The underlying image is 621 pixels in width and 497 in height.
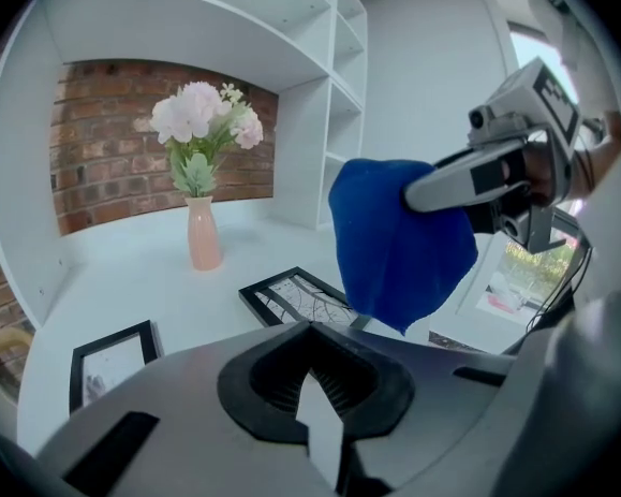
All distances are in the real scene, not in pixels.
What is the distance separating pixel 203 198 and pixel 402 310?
0.990ft

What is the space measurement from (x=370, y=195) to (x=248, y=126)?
6.16 inches

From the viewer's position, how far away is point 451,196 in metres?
0.091

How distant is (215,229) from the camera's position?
0.263 m

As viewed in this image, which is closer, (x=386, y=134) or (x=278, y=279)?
(x=278, y=279)

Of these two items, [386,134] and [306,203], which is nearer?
[306,203]

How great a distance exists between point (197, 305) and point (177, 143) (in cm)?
21.2

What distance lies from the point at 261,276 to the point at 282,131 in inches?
20.79

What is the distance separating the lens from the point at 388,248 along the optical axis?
121mm

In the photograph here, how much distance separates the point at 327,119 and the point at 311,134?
68 millimetres

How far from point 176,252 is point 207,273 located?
13.6 cm

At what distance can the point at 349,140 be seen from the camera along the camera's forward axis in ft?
2.020

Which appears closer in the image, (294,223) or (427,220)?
(427,220)

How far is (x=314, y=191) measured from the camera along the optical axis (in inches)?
19.67

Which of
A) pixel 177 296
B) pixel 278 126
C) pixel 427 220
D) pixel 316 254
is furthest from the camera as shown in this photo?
pixel 278 126

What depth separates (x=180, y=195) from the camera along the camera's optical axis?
0.415 metres

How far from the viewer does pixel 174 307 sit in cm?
17.3

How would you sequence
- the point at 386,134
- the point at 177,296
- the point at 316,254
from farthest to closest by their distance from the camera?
the point at 386,134, the point at 316,254, the point at 177,296

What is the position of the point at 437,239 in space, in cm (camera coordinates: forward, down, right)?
(11.7, -0.7, 10.6)

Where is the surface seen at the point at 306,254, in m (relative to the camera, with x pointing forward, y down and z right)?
(0.362, 0.015, -0.009)

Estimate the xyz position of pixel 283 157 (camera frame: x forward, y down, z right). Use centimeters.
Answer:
(53.6, -33.3, -9.6)

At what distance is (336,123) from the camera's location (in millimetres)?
615

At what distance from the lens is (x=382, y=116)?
2.511 ft
